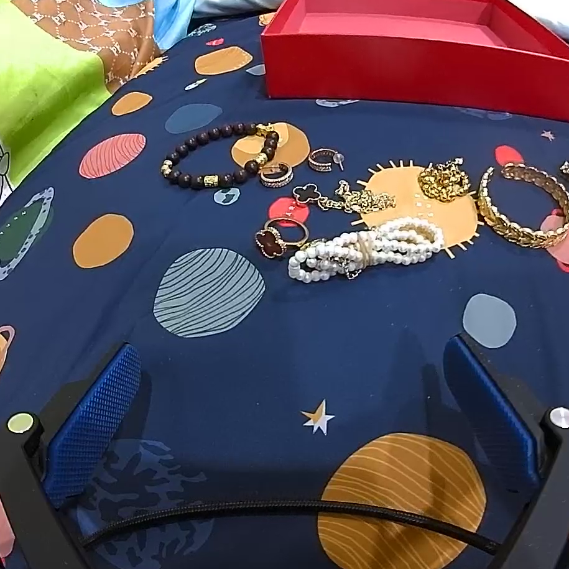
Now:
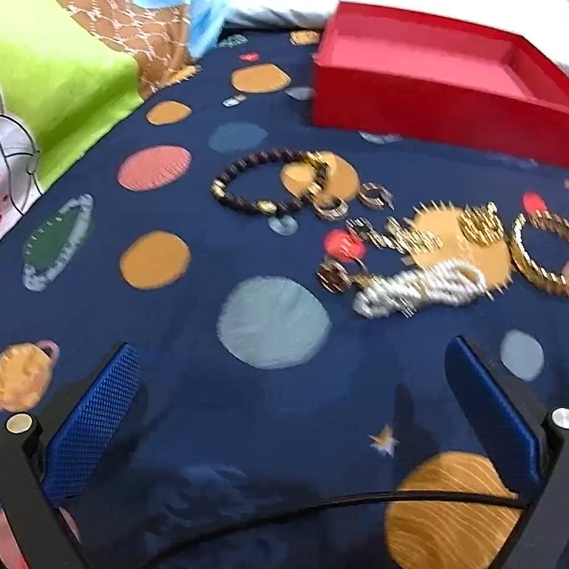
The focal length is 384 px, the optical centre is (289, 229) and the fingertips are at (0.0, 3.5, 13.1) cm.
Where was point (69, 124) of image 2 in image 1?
[36, 124]
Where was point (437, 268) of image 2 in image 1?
[385, 227]
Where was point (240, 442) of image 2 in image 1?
[166, 415]
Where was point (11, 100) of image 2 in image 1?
out of view
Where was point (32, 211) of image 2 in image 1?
[3, 208]
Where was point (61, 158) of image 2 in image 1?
[31, 157]
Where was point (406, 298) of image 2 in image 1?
[345, 259]
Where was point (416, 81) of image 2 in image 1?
[371, 39]
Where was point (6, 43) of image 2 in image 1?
out of view
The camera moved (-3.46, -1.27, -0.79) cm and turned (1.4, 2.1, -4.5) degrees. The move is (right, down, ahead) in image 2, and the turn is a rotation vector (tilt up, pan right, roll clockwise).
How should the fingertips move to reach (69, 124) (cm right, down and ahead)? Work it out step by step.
In image 1: (36, 124)
Lens distortion: too large to triangulate
Estimated depth ≈ 24.6 cm
Right of the camera ≈ -16.5 cm
Down from the camera ≈ -7.9 cm
Offset = (right, down, depth) - fingertips = (-16.5, -7.9, 24.6) - (0.0, 3.5, 13.1) = (-16.5, -11.4, 11.5) cm
Would the fingertips close on that exact spot? no
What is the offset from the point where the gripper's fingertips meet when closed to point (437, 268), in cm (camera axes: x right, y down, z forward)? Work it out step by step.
In image 1: (385, 227)
Lens distortion: too large to triangulate
Estimated depth ≈ 17.2 cm
Right of the camera ≈ 7.0 cm
Down from the camera ≈ 1.8 cm
Offset = (right, down, depth) - fingertips = (7.0, 1.8, 17.2) - (0.0, 3.5, 13.1) = (7.0, -1.7, 4.1) cm
Would the fingertips close on that exact spot? no
